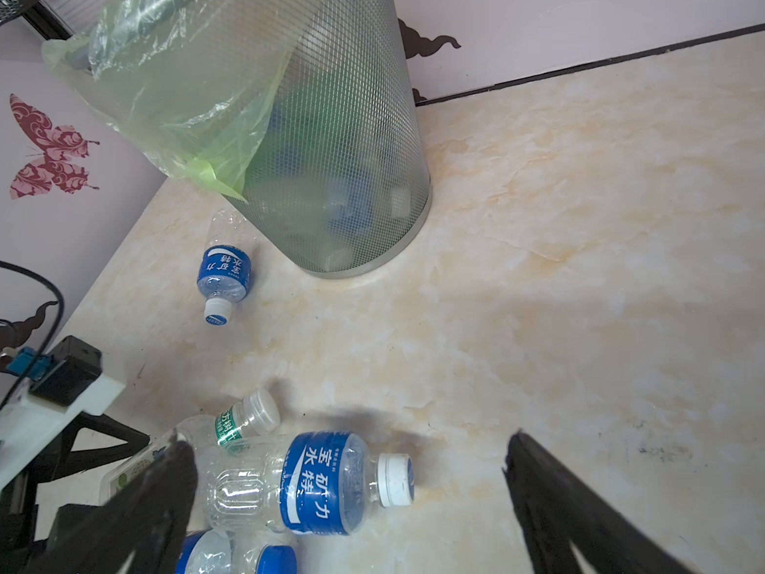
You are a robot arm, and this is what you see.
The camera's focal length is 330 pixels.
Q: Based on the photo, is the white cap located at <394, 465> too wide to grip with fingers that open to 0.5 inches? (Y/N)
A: Y
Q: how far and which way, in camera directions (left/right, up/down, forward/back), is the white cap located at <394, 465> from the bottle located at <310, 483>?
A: right by 2.3 inches, up by 0.4 inches, forward by 0.2 inches
